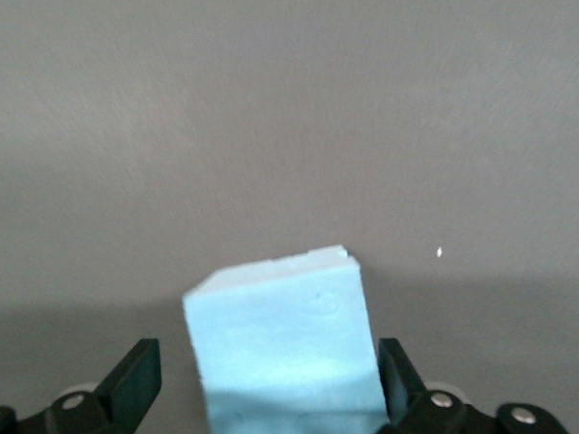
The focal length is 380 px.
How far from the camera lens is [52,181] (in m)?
0.185

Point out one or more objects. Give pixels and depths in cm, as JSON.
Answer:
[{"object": "table", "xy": [284, 113], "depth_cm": 18.4}]

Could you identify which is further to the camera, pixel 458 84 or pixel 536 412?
pixel 458 84

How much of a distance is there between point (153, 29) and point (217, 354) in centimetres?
15.6

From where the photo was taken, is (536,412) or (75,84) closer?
(536,412)

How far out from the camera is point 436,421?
9.6 centimetres

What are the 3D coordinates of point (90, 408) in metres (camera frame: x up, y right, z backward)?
(-0.054, -0.057, -0.104)

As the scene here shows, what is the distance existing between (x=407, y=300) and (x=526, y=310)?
0.060 m

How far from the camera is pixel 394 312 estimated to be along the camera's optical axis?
0.611ft

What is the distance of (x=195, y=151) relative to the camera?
7.26 inches

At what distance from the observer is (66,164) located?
0.607 feet

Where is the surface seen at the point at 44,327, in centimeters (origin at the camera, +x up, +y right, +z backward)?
(-5.6, -12.4, -18.7)

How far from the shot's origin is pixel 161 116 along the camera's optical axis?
0.184 meters

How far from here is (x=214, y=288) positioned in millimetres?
134

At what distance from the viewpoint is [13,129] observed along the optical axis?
0.606 feet

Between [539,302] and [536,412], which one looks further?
[539,302]

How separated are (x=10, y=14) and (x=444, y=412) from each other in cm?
25.0

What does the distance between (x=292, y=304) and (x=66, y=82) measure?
15.9cm
